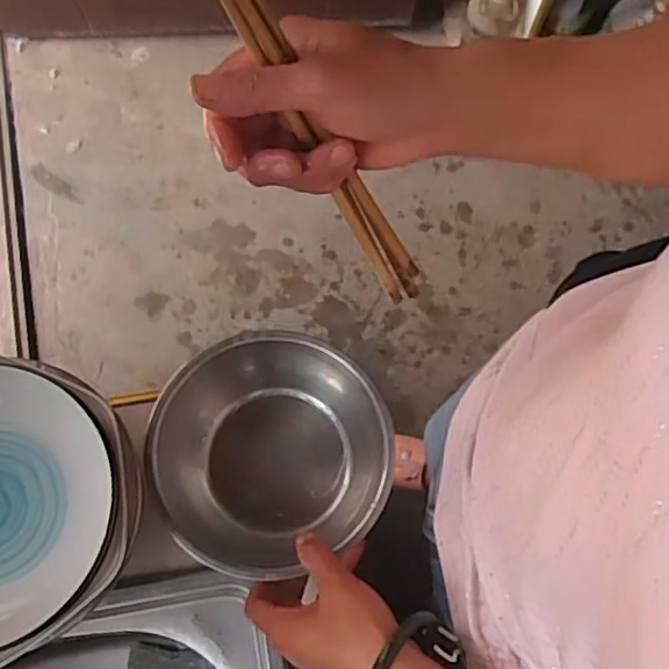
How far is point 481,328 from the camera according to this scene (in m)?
1.494

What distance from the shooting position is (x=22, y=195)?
1622 mm

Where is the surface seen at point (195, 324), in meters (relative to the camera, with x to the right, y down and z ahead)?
(-0.307, -0.018, 1.564)

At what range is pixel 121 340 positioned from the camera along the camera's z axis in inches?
62.19

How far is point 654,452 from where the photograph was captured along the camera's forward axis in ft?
0.727

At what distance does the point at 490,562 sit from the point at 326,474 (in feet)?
0.611

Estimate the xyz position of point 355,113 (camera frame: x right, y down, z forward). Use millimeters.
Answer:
(10, -101, 334)

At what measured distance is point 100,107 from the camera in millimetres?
1692

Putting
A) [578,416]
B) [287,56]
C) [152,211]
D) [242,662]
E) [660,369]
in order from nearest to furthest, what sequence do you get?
[660,369] → [578,416] → [287,56] → [242,662] → [152,211]

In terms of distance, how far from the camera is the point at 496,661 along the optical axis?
15.88 inches

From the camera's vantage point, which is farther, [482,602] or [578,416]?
[482,602]

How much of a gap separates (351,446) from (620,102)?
0.990 feet

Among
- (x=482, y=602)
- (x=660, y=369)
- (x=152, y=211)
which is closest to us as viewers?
(x=660, y=369)

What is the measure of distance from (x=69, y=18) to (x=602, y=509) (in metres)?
1.698

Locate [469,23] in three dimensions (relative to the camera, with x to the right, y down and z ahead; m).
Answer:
(0.286, -0.651, 1.539)

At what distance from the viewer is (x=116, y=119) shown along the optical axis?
1.668m

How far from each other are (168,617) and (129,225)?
113.3cm

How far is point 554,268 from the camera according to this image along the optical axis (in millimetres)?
1526

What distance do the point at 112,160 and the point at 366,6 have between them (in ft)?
2.251

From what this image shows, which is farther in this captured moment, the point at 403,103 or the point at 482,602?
the point at 482,602

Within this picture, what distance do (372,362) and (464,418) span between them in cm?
98.4

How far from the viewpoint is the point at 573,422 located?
30.1cm
